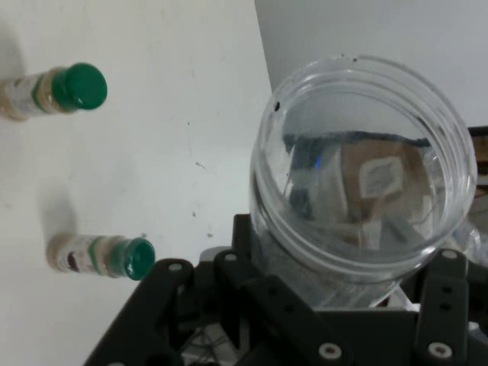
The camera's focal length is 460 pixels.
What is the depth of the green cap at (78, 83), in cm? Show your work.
Actual size ≈ 3.4 cm
Edge pixels: (77, 63), (81, 108)
Size in pixels = √((81 - 77)² + (108 - 63)²) = 45 px
Distance from the camera = focal length · actual size / size in pixels = 460 · 3.4 / 45 = 34.8 cm
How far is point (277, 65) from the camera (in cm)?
109.7
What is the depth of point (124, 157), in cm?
52.8
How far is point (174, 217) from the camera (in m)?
0.599
